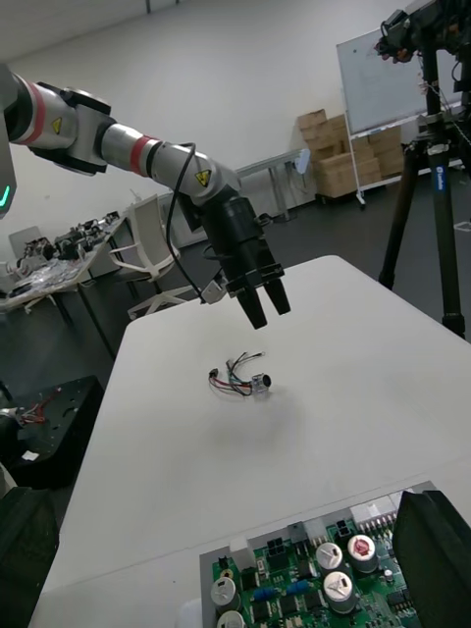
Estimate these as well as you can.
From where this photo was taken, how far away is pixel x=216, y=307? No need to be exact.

It's about 1156 mm away.

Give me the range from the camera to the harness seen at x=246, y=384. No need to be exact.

750 mm from the camera.

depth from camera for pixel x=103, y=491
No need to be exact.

Close to 604 mm.

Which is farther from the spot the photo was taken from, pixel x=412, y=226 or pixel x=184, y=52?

Pixel x=184, y=52 is further away.

